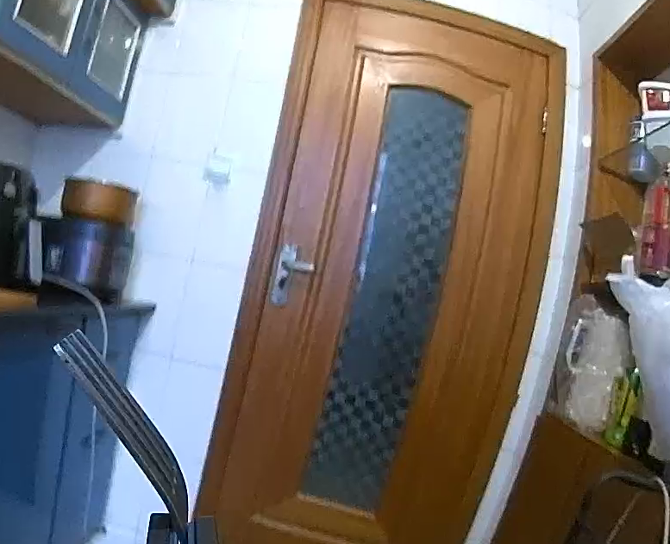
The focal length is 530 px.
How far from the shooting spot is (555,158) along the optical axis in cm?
155.7

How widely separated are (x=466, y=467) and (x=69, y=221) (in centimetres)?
133.0

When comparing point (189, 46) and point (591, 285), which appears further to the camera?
point (189, 46)

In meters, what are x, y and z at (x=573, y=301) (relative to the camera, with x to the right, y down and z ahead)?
(0.678, 0.046, 1.398)

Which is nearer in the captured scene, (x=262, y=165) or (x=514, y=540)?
(x=514, y=540)

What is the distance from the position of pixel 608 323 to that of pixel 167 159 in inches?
51.79

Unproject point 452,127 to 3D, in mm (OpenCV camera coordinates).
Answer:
(373, -447, 1574)

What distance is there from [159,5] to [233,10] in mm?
237

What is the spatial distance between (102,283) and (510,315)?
45.70 inches

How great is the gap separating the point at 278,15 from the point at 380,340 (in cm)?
106.4

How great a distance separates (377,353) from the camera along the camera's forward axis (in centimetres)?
153.3

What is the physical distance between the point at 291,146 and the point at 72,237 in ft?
2.235

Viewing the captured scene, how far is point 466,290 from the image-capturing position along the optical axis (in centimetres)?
153.9

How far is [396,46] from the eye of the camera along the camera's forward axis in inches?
62.26

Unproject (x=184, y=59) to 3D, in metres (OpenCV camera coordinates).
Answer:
(-0.431, -0.700, 1.572)

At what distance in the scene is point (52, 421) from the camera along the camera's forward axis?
1.033 meters

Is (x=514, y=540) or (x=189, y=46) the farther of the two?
(x=189, y=46)

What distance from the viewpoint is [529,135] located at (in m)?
1.564

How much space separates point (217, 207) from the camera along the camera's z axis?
1.548 metres

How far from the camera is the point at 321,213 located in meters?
1.547

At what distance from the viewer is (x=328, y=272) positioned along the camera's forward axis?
1538 millimetres
